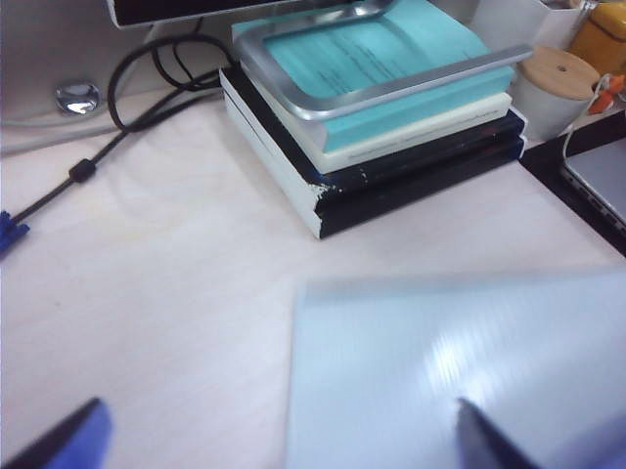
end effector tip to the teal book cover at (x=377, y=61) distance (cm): 42.4
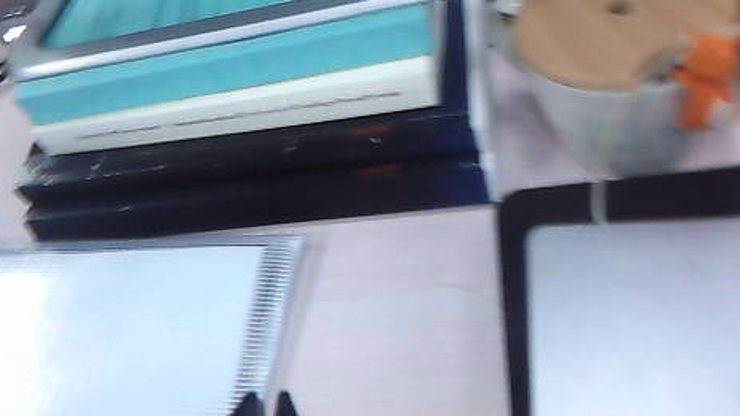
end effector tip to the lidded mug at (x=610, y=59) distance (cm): 27.9
